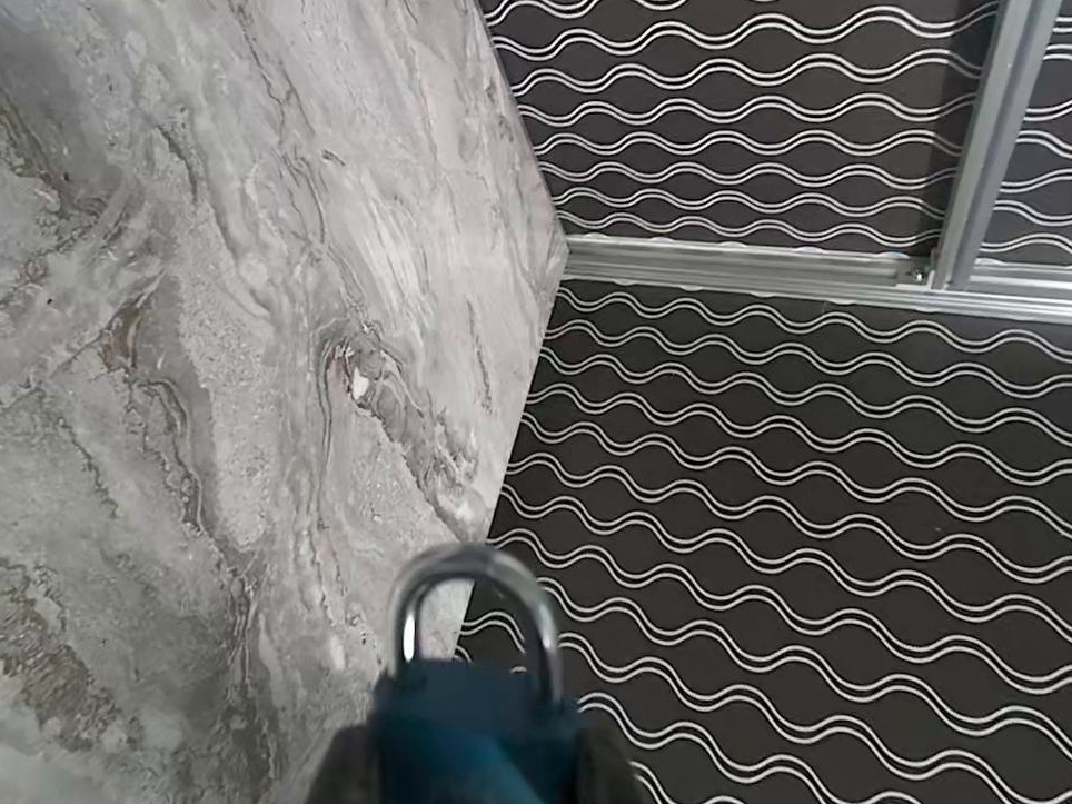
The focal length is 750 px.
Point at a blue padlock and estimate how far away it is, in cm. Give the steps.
Pixel: (474, 732)
Edge pixels: (369, 726), (576, 742)
Span in pixels = √((576 − 369)² + (742 − 726)²) = 208 px
Real span ≈ 2.3 cm
Distance from the camera = focal length × real span ÷ span in pixels = 750 × 2.3 ÷ 208 = 8.3 cm
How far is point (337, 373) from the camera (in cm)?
49.4
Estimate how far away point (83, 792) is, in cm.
34.8
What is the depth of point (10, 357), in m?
0.297
